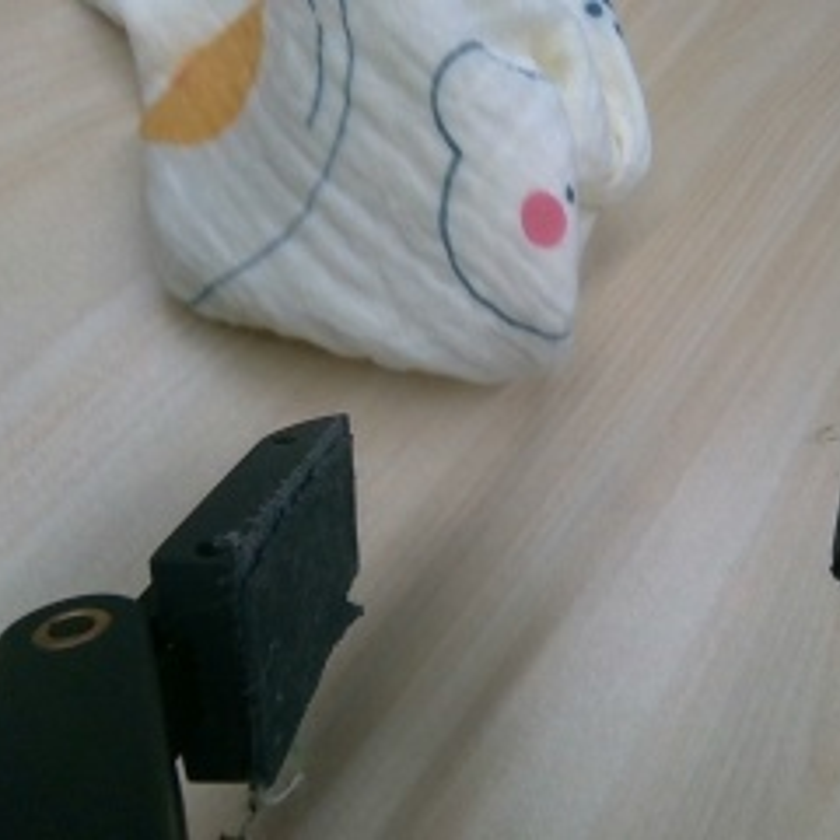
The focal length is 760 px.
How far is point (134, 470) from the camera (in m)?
0.127
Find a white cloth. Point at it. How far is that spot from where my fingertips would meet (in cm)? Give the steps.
Where the fingertips would meet: pixel (596, 470), depth: about 11.4 cm
White cloth: pixel (393, 141), depth: about 11.5 cm
Forward = object depth - fingertip depth = 11.5 - 11.4 = 0.1 cm
Right of the fingertips: about -3.1 cm
Down from the fingertips: about -5.0 cm
Total distance = sqrt(forward^2 + right^2 + down^2) = sqrt(0.1^2 + (-3.1)^2 + (-5.0)^2) = 5.9 cm
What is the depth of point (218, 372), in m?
0.137
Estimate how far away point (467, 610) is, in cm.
13.8
